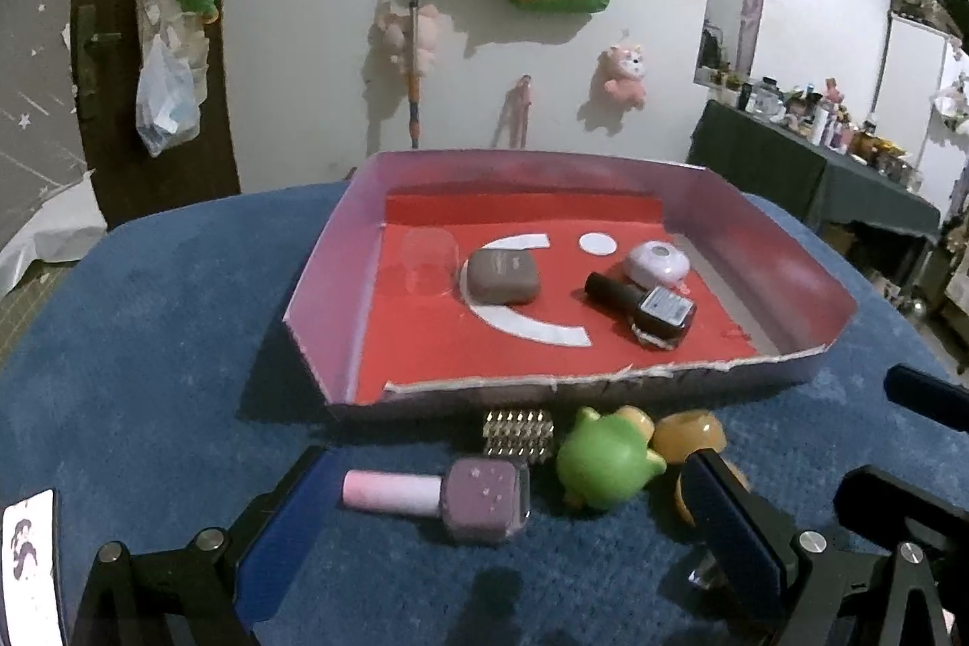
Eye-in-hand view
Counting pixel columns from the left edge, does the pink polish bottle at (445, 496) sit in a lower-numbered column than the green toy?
Yes.
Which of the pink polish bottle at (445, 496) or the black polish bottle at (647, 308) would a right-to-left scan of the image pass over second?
The pink polish bottle.
